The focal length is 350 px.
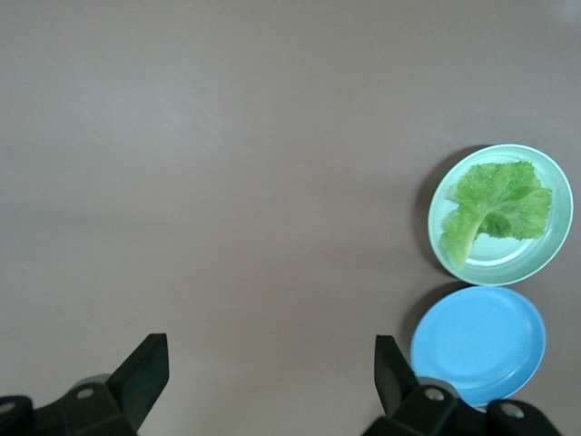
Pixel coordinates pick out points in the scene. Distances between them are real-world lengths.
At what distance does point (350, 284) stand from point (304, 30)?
35.8cm

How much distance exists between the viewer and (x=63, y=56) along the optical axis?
462mm

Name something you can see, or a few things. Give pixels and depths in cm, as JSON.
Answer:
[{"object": "lettuce", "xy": [497, 207], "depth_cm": 48.1}, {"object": "mint plate", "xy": [507, 269], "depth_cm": 50.6}]

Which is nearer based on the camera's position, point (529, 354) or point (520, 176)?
point (520, 176)

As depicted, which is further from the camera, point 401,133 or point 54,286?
point 54,286

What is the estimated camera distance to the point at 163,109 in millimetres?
476

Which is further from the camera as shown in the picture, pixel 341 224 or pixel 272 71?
pixel 341 224

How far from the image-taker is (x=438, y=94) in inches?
18.54

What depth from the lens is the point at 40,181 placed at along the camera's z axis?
49.7 centimetres

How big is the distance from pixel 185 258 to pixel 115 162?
16.7 centimetres

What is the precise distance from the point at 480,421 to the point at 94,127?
536mm

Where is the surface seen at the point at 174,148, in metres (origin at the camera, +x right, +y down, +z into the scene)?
(-0.164, -0.102, 0.487)

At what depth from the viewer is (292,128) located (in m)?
0.48

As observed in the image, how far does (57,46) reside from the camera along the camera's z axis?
459 millimetres

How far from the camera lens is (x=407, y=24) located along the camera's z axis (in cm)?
45.3

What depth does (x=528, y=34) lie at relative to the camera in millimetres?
455

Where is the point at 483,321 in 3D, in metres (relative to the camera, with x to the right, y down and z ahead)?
(0.290, 0.151, 0.532)

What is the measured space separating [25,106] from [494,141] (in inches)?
25.36
